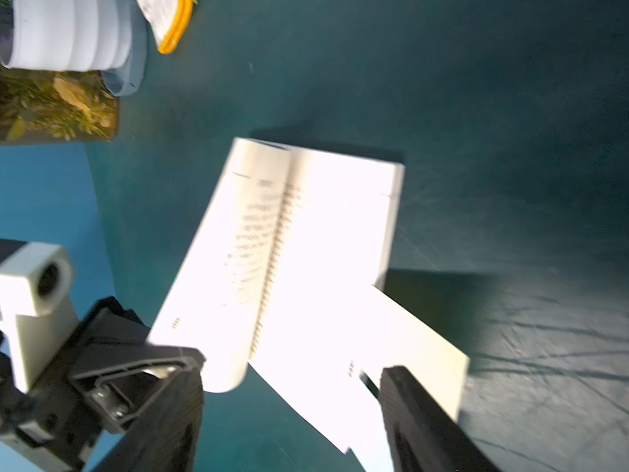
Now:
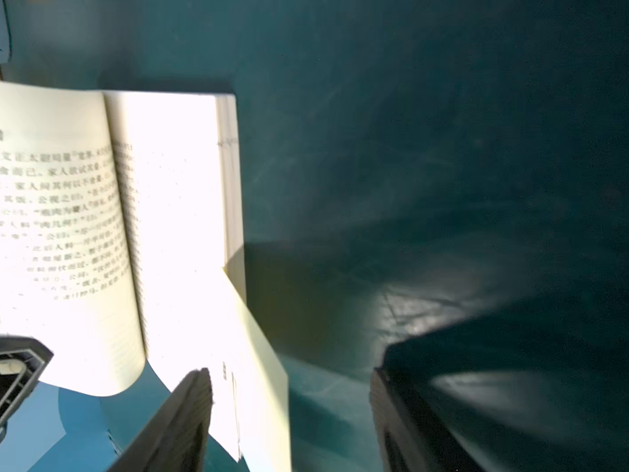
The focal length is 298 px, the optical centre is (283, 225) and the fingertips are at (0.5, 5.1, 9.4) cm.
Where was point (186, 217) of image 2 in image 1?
[338, 242]
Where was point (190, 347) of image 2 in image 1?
[311, 349]
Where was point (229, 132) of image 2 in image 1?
[396, 189]
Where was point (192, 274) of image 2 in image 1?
[338, 288]
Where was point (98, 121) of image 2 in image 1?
[284, 169]
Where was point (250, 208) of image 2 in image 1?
[395, 243]
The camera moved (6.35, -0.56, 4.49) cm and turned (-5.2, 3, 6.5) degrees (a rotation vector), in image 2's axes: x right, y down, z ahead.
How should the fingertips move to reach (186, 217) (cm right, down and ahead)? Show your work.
Same point in image 1: (338, 242)
Lens distortion: small
With the camera's turn undone = (338, 242) rotated by (5.2, -3, -6.5) degrees = (322, 210)
Shift in x = 322 - 186 = 136 px
Pixels from centre = 322 - 283 = 39 px
Depth = (focal length * move right - pixels from centre * move ahead) / shift = (298 * 6.35 - 39 * 4.49) / 136 = (1892.3 - 175.11) / 136 = 1717.19 / 136 = 12.6 cm
Right of the camera = (x - centre x) * depth / focal length = (186 - 283) * 12.6 / 298 = -4.1 cm
Down from the camera = (y - centre y) * depth / focal length = (217 - 225) * 12.6 / 298 = -0.3 cm
From the fingertips = (right, down, depth) - fingertips = (-4.1, -0.3, 12.6) - (0.5, 5.1, 9.4) = (-4.6, -5.4, 3.2) cm
Between the fingers? no
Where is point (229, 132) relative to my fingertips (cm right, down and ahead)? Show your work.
Same point in image 1: (396, 189)
Lens distortion: small
With the camera's turn undone = (396, 189) rotated by (5.2, -3, -6.5) degrees = (374, 150)
Shift in x = 374 - 229 = 145 px
Pixels from centre = 374 - 283 = 91 px
Depth = (focal length * move right - pixels from centre * move ahead) / shift = (298 * 6.35 - 91 * 4.49) / 145 = (1892.3 - 408.59) / 145 = 1483.71 / 145 = 10.2 cm
Right of the camera ≈ -1.9 cm
Down from the camera ≈ -3.0 cm
From the fingertips = (right, down, depth) - fingertips = (-1.9, -3.0, 10.2) - (0.5, 5.1, 9.4) = (-2.4, -8.1, 0.8) cm
Between the fingers? no
